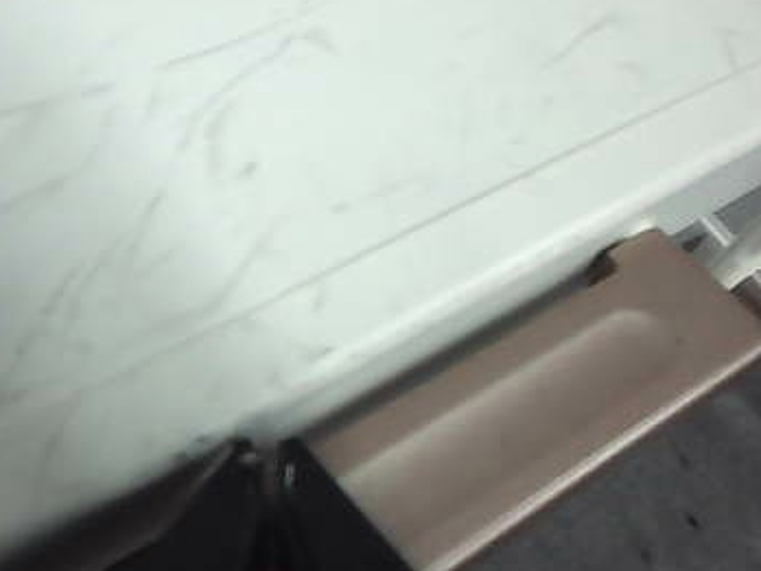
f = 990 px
The off-center distance of the handle seen at (539, 408) from the gripper centerline is 1.6 inches to the right.
Looking down the gripper's axis, the fingertips are behind the handle seen at (539, 408) by 0.6 inches.
